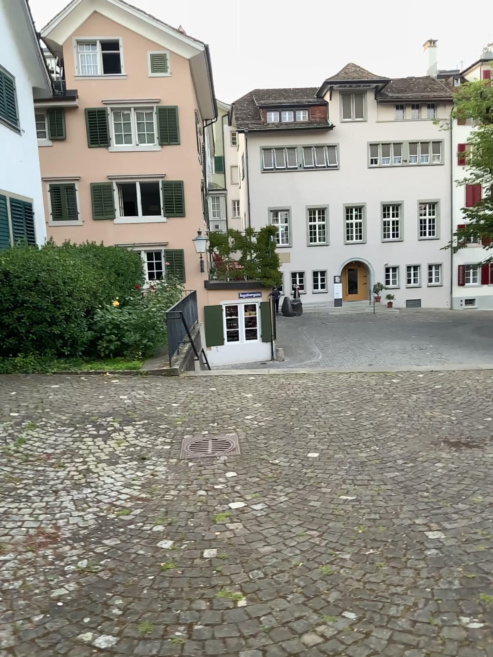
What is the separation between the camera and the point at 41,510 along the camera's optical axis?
3.87 meters

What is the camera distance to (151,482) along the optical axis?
441 centimetres

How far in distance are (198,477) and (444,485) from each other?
6.37 ft

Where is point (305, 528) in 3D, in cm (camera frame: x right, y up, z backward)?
(37, -130, -351)

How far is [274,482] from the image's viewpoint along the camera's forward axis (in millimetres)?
4379

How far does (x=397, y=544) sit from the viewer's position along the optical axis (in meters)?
3.24

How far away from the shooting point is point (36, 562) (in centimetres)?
314

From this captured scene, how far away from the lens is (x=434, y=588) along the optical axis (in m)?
2.77

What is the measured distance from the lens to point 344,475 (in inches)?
176

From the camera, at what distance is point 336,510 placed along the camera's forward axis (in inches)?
149

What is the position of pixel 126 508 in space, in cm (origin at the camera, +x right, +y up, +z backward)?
(-87, -130, -391)

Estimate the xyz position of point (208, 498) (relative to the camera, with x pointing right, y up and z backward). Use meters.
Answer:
(-0.30, -1.28, -4.09)

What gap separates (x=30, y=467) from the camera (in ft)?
15.4

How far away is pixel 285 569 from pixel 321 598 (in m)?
0.33
